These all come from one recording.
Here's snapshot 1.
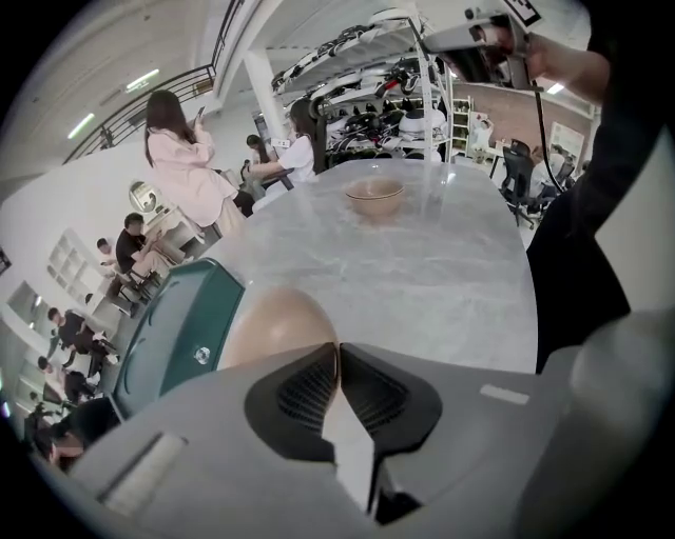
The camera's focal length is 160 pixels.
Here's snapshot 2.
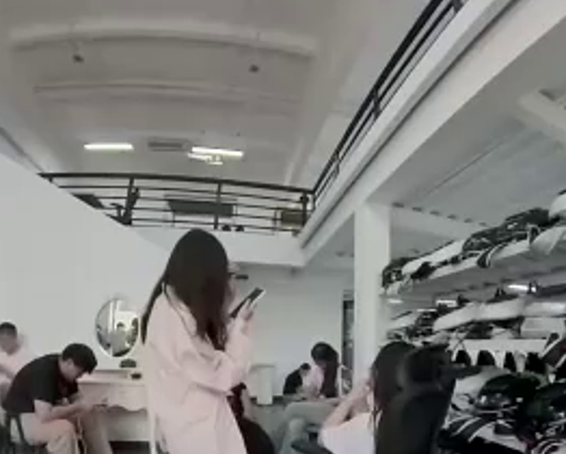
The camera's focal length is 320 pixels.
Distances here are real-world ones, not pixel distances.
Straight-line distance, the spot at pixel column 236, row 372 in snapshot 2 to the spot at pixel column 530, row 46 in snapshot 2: 71.8 inches.
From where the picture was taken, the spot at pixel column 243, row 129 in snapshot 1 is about 146.2 inches away.
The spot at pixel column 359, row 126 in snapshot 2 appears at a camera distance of 154.6 inches.
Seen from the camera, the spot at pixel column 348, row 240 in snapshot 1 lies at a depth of 11.2 inches.
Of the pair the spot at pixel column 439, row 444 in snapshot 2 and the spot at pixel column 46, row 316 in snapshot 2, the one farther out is the spot at pixel column 46, row 316 in snapshot 2.
